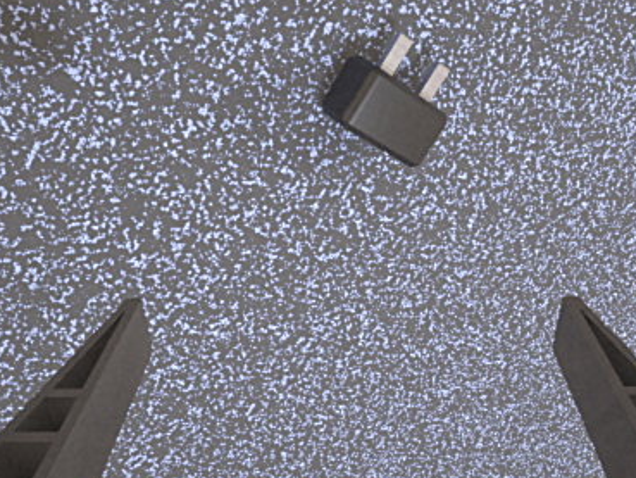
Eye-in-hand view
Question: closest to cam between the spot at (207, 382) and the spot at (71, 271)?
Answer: Out of the spot at (207, 382) and the spot at (71, 271), closest to the camera is the spot at (71, 271).

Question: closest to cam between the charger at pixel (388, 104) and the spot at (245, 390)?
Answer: Out of the charger at pixel (388, 104) and the spot at (245, 390), closest to the camera is the charger at pixel (388, 104).

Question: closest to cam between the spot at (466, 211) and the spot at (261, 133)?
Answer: Out of the spot at (466, 211) and the spot at (261, 133), closest to the camera is the spot at (261, 133).

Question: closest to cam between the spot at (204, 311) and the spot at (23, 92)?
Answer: Out of the spot at (204, 311) and the spot at (23, 92), closest to the camera is the spot at (23, 92).

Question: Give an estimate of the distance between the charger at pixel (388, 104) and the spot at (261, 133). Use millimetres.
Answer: In the real scene, the charger at pixel (388, 104) and the spot at (261, 133) are separated by 51 mm, point to point.

